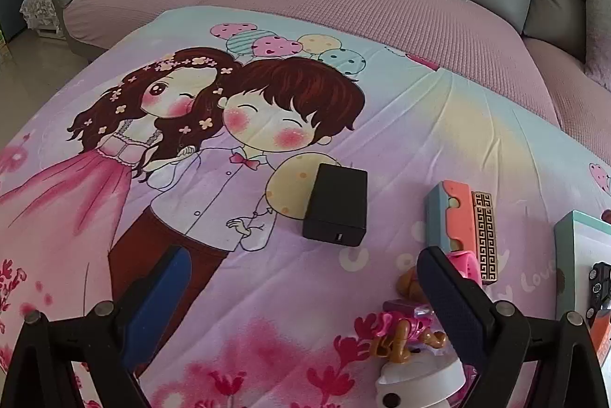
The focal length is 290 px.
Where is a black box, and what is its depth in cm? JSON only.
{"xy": [338, 202], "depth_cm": 19.1}
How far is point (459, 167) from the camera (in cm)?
24.4
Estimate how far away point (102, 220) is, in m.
0.19
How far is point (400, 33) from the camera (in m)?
0.41
